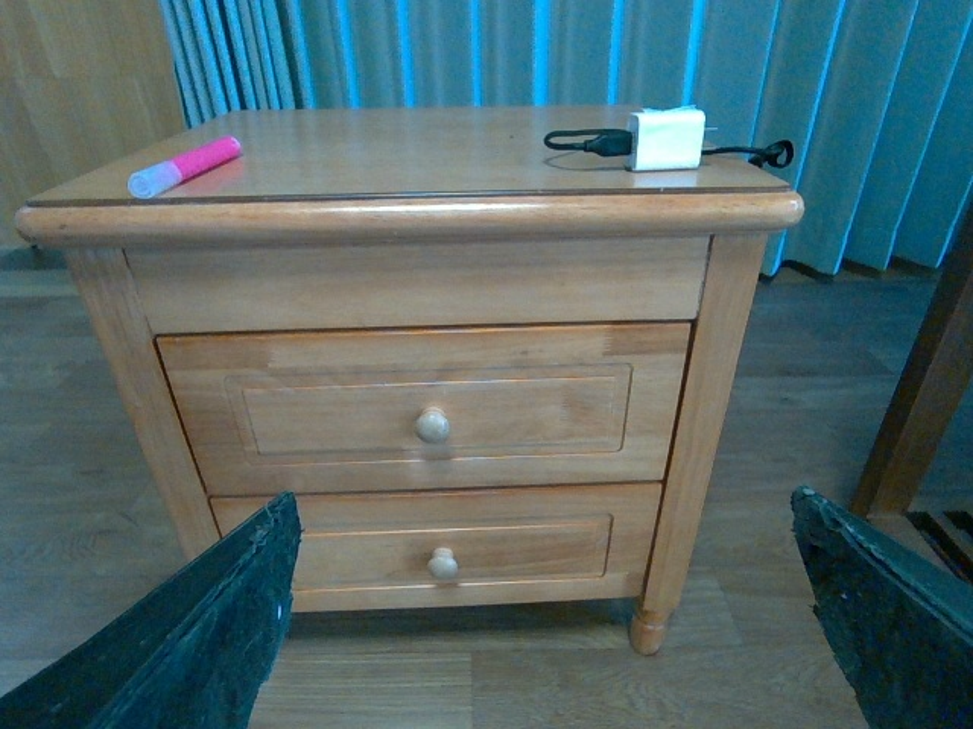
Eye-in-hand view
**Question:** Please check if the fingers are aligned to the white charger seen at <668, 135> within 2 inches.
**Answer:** no

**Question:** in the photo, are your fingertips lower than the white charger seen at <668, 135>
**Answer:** Yes.

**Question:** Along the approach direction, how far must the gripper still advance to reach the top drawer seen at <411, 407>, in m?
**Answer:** That'd be 0.301 meters.

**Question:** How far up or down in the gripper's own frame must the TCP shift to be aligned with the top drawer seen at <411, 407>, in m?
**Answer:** Shift 0.179 meters down.

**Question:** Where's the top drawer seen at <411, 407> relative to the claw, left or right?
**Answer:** Left, judging by the image.

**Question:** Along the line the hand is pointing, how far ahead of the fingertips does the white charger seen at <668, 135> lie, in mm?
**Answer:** Approx. 358 millimeters.

